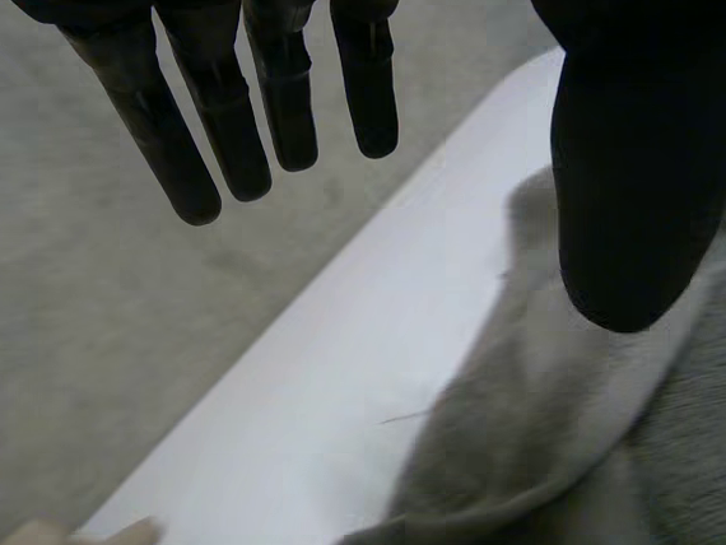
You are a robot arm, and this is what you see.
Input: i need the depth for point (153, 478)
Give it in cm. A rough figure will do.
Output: Approx. 57 cm
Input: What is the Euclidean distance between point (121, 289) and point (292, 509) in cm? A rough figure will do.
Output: Approx. 38 cm
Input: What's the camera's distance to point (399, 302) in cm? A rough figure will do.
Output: Approx. 48 cm
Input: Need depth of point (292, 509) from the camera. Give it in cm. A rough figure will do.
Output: Approx. 34 cm
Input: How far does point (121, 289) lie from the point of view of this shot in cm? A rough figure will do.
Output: Approx. 60 cm
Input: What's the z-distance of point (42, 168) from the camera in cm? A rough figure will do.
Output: Approx. 56 cm
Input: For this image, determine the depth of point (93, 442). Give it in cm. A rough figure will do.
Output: Approx. 58 cm
